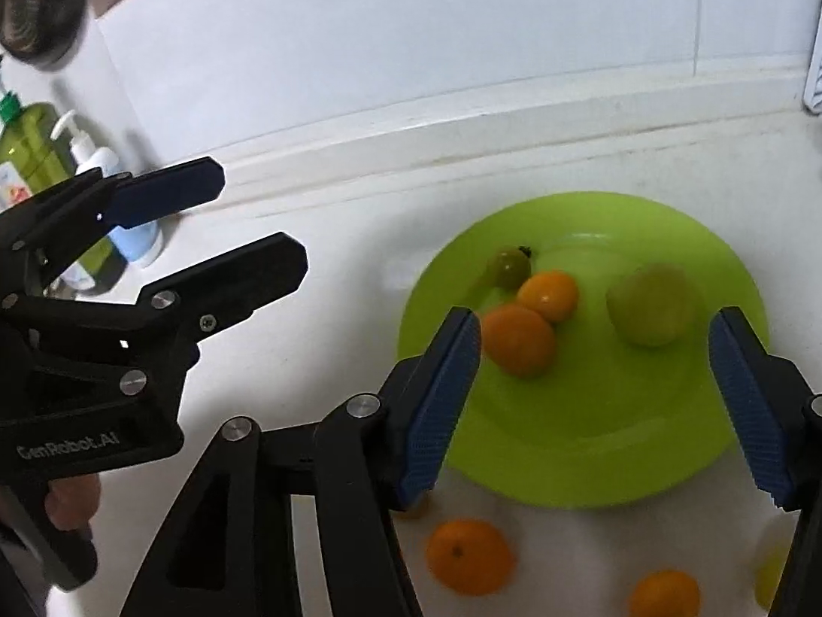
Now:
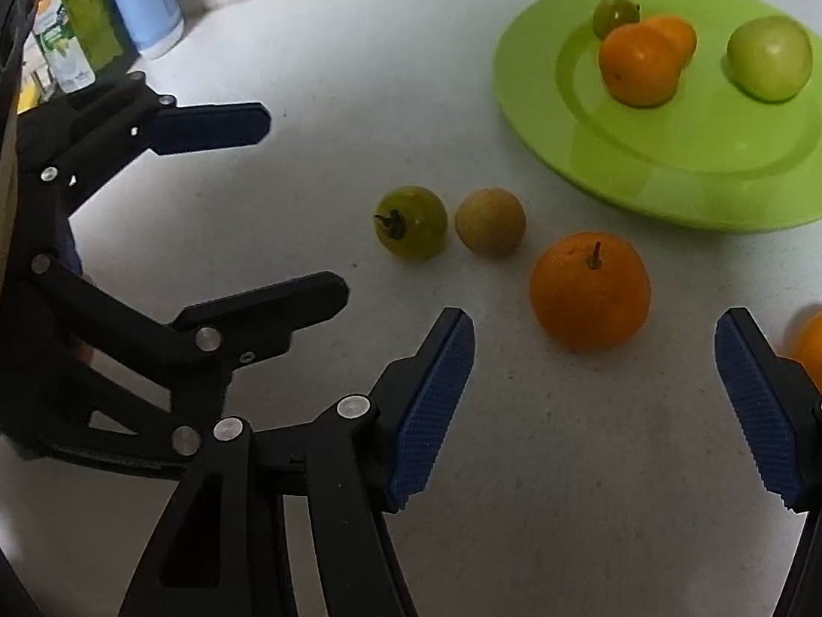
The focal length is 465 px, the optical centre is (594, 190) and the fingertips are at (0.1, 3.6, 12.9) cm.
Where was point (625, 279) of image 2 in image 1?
[479, 576]
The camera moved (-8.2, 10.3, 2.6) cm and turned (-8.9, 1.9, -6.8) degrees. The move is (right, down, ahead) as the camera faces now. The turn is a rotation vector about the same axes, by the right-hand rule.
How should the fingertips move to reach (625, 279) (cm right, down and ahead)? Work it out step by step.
Match in image 1: (479, 576)
Lens distortion: too large to triangulate
Depth ≈ 14.5 cm
Right of the camera = (x - centre x) * depth / focal length = (625 - 594) * 14.5 / 465 = 1.0 cm
Down from the camera = (y - centre y) * depth / focal length = (279 - 190) * 14.5 / 465 = 2.8 cm
Offset = (right, down, depth) - fingertips = (1.0, 2.8, 14.5) - (0.1, 3.6, 12.9) = (0.9, -0.8, 1.6) cm
Between the fingers? no
